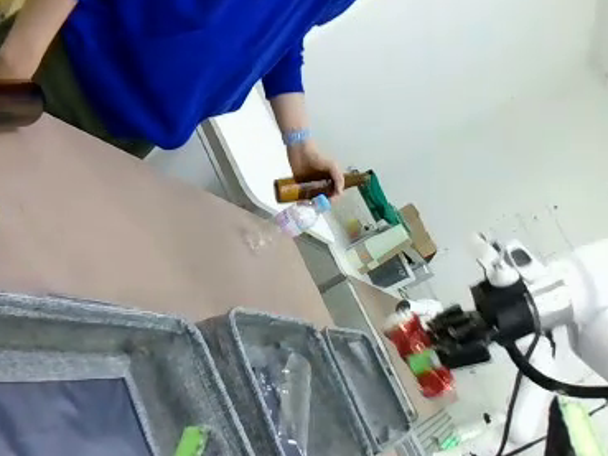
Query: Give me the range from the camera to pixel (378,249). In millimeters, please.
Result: 2459
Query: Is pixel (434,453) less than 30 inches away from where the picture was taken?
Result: no
